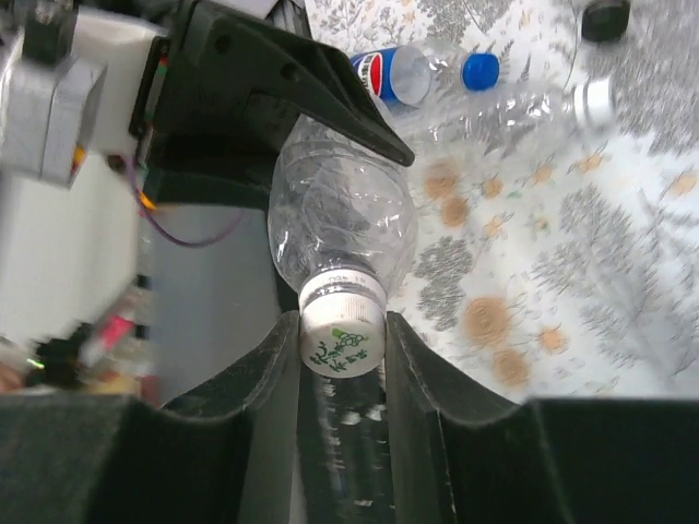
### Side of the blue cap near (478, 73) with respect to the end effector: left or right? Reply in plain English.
In this image, the blue cap near (478, 73) sits on the gripper's right.

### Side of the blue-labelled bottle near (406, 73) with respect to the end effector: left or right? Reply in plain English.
In this image, the blue-labelled bottle near (406, 73) sits on the gripper's right.

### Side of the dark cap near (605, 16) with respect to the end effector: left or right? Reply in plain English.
In this image, the dark cap near (605, 16) sits on the gripper's right.

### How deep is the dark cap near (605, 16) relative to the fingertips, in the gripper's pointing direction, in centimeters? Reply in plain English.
The forward distance from the fingertips along the gripper's pointing direction to the dark cap near (605, 16) is 25.1 centimeters.

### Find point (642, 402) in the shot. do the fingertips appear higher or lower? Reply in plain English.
In the shot, the fingertips appear higher than point (642, 402).

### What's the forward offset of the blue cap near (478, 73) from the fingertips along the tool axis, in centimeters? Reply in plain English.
The approach depth from the fingertips to the blue cap near (478, 73) is about 27.5 centimeters.

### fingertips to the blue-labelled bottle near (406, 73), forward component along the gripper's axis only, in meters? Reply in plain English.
The blue-labelled bottle near (406, 73) lies ahead of the gripper tips, along the gripper axis, by 0.332 meters.

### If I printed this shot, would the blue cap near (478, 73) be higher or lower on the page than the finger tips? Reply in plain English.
The blue cap near (478, 73) is higher in the shot.

